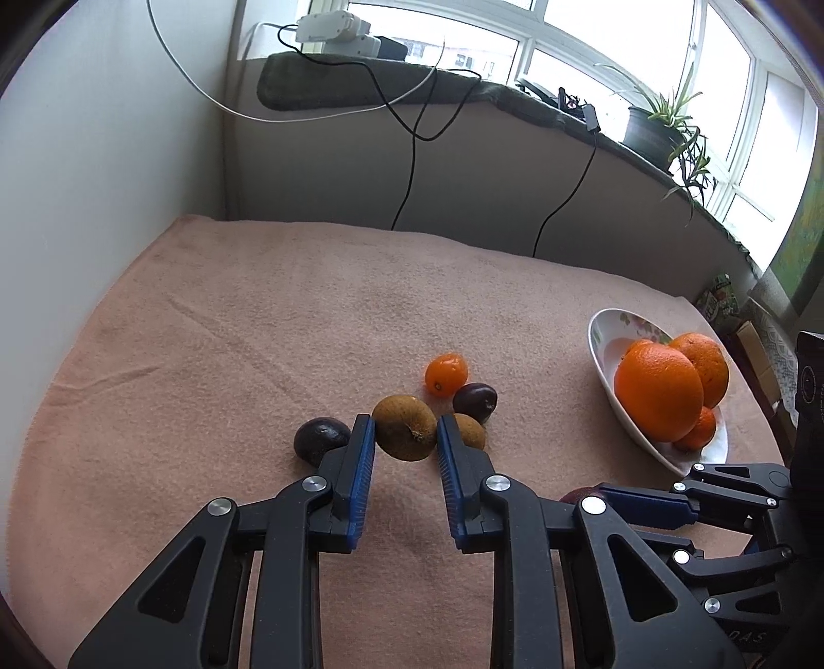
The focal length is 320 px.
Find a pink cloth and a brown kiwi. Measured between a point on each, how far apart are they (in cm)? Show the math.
Pink cloth: at (236, 333), depth ≈ 18.5 cm
Brown kiwi: at (405, 421), depth ≈ 11.9 cm
Difference in the image plane ≈ 11.6 cm
Depth difference = 18.5 − 11.9 = 6.6 cm
Distance = √(difference in the image plane² + depth difference²) = √(11.6² + 6.6²) = 13.3 cm
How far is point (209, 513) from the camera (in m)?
0.061
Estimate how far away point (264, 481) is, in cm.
12.7
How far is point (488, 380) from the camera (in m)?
0.201
